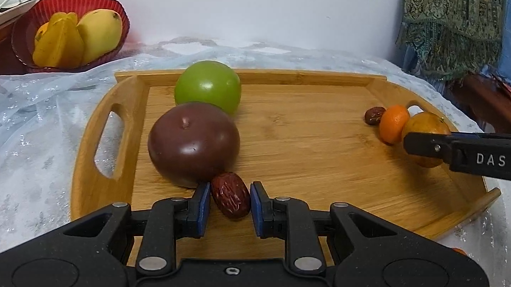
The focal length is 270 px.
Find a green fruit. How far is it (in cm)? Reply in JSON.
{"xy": [208, 81], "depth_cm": 21.4}
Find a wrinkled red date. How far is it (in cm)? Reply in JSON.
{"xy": [230, 193], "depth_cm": 15.0}
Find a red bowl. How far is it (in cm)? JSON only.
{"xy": [80, 3], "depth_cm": 41.7}
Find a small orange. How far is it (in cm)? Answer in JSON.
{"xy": [393, 119], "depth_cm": 22.7}
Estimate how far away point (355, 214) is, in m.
0.088
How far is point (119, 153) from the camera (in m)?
0.195
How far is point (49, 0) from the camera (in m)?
0.379
